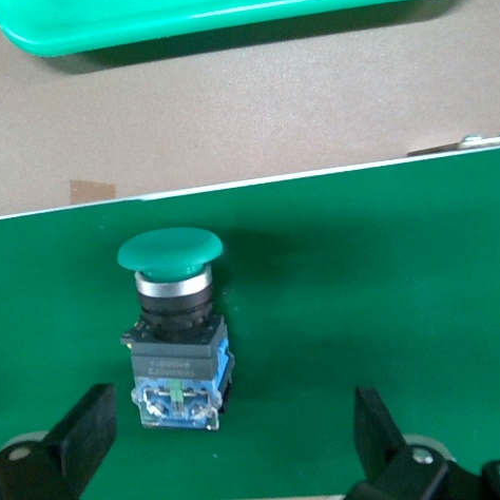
> Pulling the green tray located at (45, 24) toward the side edge of the photo it's closest to: left or right? Answer in JSON.
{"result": "left"}
> In which direction, left or right, would the green tray located at (45, 24) travel across the frame if it were brought toward the middle? Answer in JSON.
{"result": "right"}
